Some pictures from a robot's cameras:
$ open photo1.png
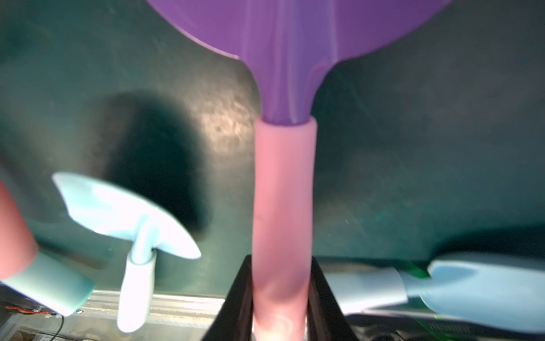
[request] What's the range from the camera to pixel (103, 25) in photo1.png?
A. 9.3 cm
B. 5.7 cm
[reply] B
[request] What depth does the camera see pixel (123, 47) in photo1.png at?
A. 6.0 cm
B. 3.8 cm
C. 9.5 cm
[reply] A
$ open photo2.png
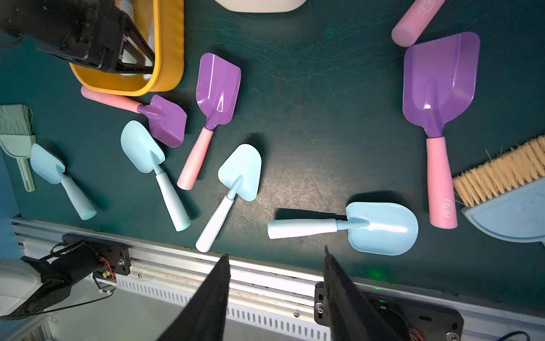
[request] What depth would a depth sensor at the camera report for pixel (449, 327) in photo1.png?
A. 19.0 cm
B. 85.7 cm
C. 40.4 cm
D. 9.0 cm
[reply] A
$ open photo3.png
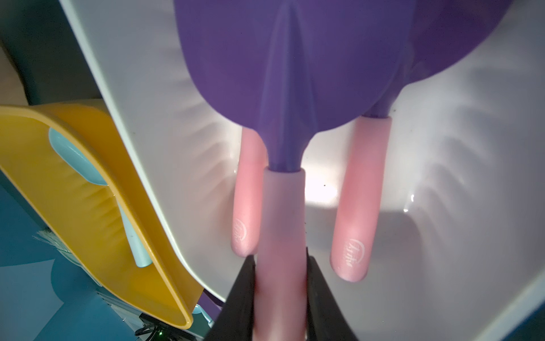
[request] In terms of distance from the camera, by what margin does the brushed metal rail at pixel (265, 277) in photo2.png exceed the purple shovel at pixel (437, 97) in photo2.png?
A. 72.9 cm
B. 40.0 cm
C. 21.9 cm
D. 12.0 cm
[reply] D
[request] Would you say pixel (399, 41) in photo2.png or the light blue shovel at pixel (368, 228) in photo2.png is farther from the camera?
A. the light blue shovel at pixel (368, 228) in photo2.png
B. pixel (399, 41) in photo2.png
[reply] A
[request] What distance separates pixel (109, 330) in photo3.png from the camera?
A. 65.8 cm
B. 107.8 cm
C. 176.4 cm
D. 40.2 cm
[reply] A
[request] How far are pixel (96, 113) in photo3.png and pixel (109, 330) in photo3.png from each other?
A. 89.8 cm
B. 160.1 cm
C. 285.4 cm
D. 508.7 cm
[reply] A
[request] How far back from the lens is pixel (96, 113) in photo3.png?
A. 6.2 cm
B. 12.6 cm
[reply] B
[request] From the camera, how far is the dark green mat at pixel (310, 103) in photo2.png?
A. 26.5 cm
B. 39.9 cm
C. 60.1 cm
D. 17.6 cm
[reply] A
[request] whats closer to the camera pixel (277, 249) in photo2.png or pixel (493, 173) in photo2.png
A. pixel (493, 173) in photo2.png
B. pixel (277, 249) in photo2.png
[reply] A
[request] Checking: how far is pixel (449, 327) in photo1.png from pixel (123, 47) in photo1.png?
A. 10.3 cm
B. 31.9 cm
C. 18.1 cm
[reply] B
